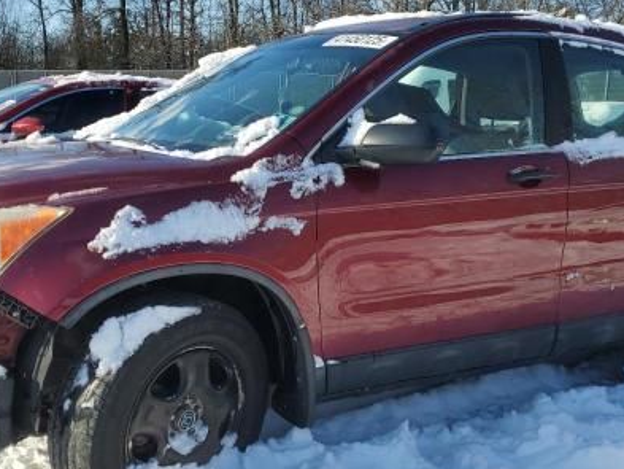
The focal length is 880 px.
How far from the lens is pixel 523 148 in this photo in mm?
3887

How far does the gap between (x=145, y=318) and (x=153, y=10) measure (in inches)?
1671

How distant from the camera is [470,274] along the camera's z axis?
3.68m

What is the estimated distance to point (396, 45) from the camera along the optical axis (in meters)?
3.68

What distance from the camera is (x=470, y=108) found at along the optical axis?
386 centimetres

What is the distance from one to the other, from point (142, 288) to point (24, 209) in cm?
49

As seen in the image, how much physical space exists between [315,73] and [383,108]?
1.21 ft

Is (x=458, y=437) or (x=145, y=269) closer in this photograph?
(x=145, y=269)

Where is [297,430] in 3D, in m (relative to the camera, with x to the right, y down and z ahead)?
(-0.06, 0.78, 3.50)

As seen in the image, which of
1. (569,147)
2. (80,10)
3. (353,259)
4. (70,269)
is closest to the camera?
(70,269)

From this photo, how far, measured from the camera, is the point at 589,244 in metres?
4.05

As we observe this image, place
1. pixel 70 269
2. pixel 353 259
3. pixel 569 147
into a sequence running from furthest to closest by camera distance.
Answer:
pixel 569 147 > pixel 353 259 > pixel 70 269

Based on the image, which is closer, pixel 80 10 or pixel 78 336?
pixel 78 336

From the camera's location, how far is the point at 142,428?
3037 mm

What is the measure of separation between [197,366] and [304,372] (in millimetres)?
435

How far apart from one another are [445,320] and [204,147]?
1218mm

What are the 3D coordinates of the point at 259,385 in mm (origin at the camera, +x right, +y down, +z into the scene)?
(-198, 570, 3301)

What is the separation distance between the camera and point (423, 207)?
3503mm

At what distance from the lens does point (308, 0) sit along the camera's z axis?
3604cm

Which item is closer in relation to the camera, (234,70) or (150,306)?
(150,306)

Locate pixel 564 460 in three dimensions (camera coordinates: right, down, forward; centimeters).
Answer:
(100, 89, 346)

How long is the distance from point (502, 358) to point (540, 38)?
1.47 meters

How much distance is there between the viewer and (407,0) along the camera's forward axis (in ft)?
90.6
